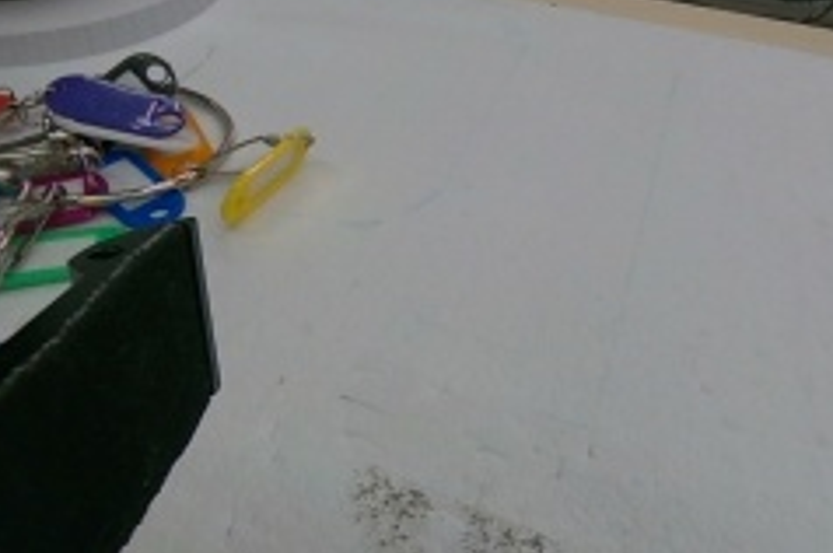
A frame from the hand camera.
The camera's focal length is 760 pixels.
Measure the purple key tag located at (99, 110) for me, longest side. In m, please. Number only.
0.048

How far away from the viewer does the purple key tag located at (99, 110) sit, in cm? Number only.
26.7

